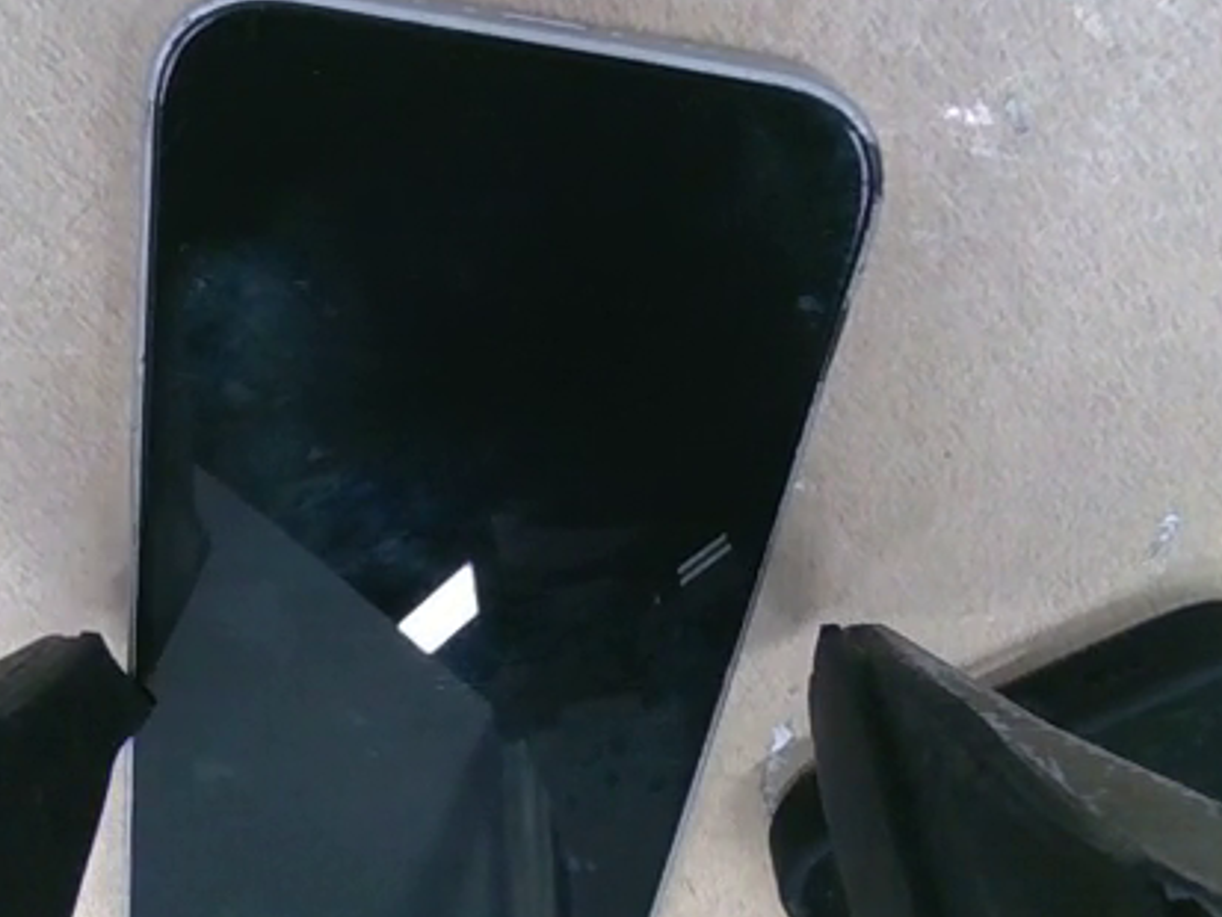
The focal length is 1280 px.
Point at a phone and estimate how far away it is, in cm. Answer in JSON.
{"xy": [510, 220], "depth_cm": 12.4}
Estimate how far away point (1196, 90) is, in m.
0.12
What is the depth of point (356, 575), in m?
0.14
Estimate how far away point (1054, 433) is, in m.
0.14
